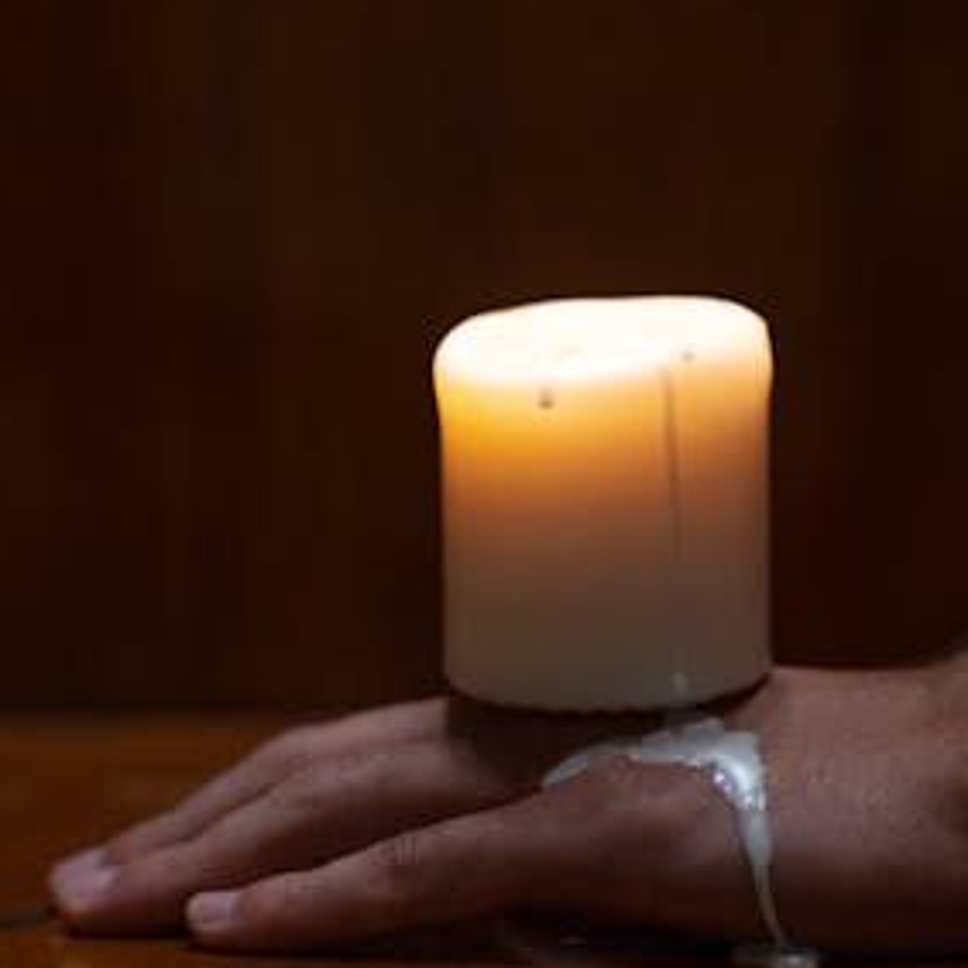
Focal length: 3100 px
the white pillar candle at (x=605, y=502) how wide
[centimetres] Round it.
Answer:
Roughly 6 centimetres.
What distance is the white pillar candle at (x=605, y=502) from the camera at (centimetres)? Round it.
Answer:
Around 60 centimetres.
